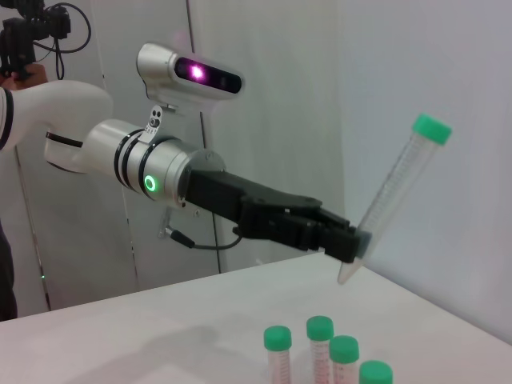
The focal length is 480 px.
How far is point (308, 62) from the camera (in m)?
1.248
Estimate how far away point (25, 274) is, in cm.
216.1
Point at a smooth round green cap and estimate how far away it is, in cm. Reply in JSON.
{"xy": [276, 336], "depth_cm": 36.6}
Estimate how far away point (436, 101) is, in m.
0.629
